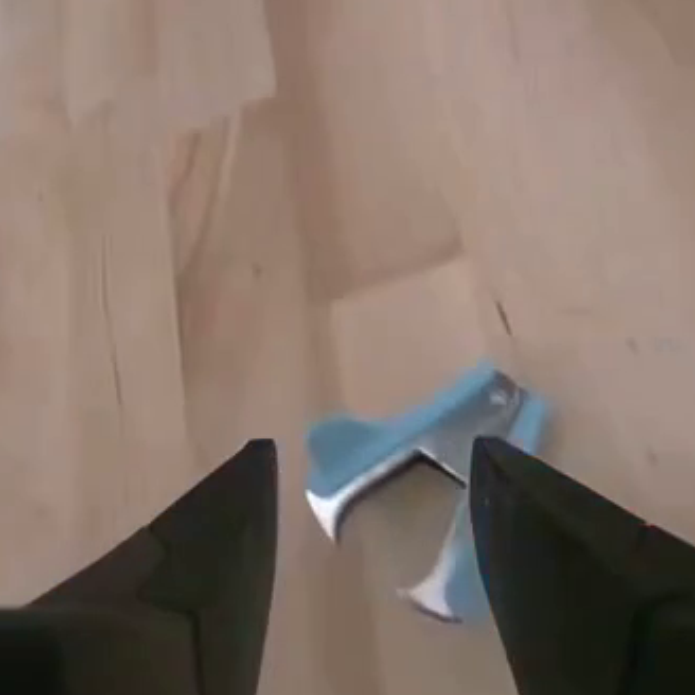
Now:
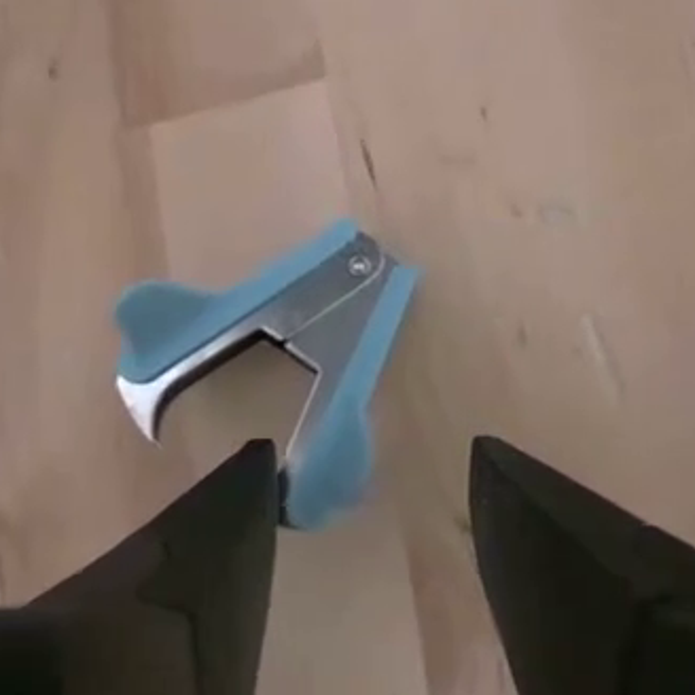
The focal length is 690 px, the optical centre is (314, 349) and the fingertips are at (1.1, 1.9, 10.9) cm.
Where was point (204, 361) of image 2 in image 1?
[375, 477]
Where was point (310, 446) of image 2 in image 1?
[460, 548]
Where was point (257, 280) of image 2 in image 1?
[416, 413]
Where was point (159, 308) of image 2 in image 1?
[339, 438]
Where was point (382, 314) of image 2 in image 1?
[518, 435]
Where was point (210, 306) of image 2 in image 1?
[379, 435]
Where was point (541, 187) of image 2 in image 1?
[655, 329]
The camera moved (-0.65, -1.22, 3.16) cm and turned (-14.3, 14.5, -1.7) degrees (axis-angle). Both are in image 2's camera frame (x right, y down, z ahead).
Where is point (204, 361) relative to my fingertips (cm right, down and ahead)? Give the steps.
Match in image 1: (375, 477)
Lens distortion: small
Without the rotation = (375, 477) rotated by (14.3, -14.5, 1.7) degrees = (197, 302)
Shift in y = 302 - 361 = -59 px
Pixels from centre = 302 - 349 = -47 px
Depth = (focal length * move down - pixels from centre * move ahead) / shift = (690 * (-1.22) - (-47) * 3.16) / (-59) = (-841.8 - (-148.52)) / (-59) = -693.28 / (-59) = 11.8 cm
Right of the camera = (x - centre x) * depth / focal length = (204 - 314) * 11.8 / 690 = -1.9 cm
Down from the camera = (y - centre y) * depth / focal length = (361 - 349) * 11.8 / 690 = 0.2 cm
From the fingertips = (right, down, depth) - fingertips = (-1.9, 0.2, 11.8) - (1.1, 1.9, 10.9) = (-3.0, -1.7, 0.9) cm
If I closed now, would that point be between the fingertips? maybe
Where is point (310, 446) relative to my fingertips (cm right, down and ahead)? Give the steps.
Match in image 1: (460, 548)
Lens distortion: small
Without the rotation = (460, 548) rotated by (14.3, -14.5, 1.7) degrees = (277, 369)
Shift in y = 369 - 446 = -77 px
Pixels from centre = 369 - 349 = 20 px
Depth = (focal length * move down - pixels from centre * move ahead) / shift = (690 * (-1.22) - 20 * 3.16) / (-77) = (-841.8 - 63.2) / (-77) = -905 / (-77) = 11.8 cm
Right of the camera = (x - centre x) * depth / focal length = (310 - 314) * 11.8 / 690 = -0.1 cm
Down from the camera = (y - centre y) * depth / focal length = (446 - 349) * 11.8 / 690 = 1.7 cm
From the fingertips = (right, down, depth) - fingertips = (-0.1, 1.7, 11.8) - (1.1, 1.9, 10.9) = (-1.2, -0.2, 0.9) cm
If I closed now, would that point be between the fingertips? maybe
